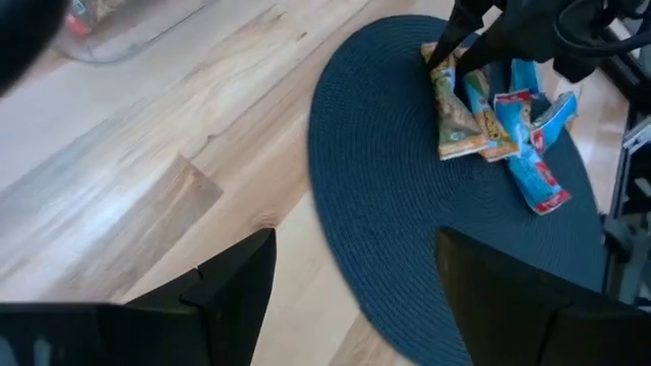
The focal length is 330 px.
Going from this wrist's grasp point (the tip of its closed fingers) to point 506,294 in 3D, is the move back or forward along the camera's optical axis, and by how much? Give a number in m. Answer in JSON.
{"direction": "back", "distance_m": 0.039}

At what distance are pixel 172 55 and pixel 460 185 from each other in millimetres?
276

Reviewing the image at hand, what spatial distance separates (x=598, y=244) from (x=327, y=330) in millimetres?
363

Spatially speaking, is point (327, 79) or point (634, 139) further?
point (634, 139)

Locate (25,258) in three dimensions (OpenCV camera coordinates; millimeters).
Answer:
(-164, 39, 177)

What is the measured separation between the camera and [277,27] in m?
0.29

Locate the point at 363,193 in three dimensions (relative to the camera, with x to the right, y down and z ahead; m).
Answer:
(0.030, 0.006, 0.275)

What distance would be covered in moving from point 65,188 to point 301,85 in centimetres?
18.3

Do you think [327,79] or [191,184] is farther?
[327,79]

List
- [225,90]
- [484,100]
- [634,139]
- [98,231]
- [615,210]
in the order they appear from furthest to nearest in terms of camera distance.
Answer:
[634,139] → [615,210] → [484,100] → [225,90] → [98,231]

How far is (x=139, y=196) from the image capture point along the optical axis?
20.8 cm

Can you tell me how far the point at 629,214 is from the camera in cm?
44.8

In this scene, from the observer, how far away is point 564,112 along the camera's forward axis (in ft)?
1.26

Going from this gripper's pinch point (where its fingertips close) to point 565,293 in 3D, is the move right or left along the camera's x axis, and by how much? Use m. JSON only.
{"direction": "right", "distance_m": 0.036}

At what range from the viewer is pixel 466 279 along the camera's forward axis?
0.09m

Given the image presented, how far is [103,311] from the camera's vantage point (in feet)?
0.12

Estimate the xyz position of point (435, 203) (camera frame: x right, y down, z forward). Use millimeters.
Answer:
(100, 16, 304)

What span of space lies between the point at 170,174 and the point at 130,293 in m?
0.08

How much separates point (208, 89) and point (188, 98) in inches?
0.63

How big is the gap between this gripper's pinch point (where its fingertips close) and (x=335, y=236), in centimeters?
14.5

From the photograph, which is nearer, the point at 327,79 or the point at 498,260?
the point at 498,260

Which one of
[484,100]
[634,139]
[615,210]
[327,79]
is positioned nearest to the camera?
[327,79]

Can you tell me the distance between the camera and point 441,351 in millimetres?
262

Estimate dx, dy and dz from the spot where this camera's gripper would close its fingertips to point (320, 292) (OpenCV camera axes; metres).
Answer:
(-0.015, 0.058, 0.129)

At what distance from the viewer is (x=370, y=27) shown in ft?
1.10

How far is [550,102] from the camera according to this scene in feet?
1.44

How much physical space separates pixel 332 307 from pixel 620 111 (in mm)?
580
